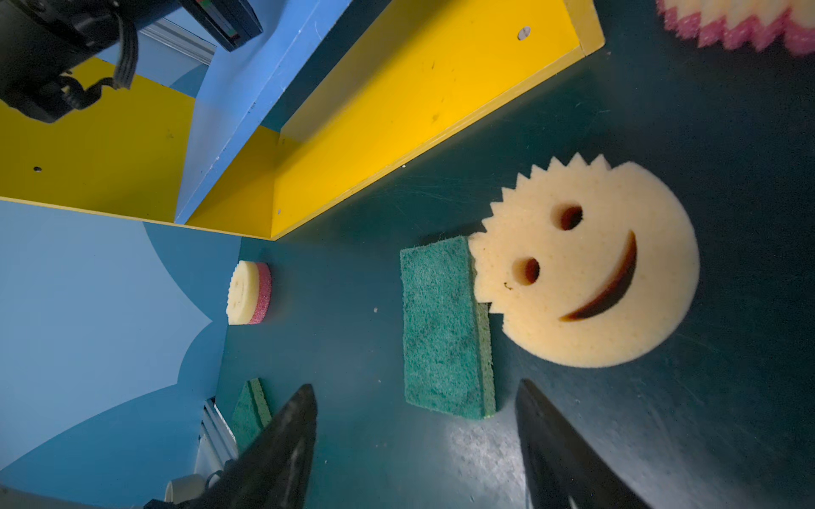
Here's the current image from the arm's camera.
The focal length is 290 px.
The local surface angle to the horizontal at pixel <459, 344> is 2°.
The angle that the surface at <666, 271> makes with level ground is 3°.
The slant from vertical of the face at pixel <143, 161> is 2°.
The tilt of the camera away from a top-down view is 45°.
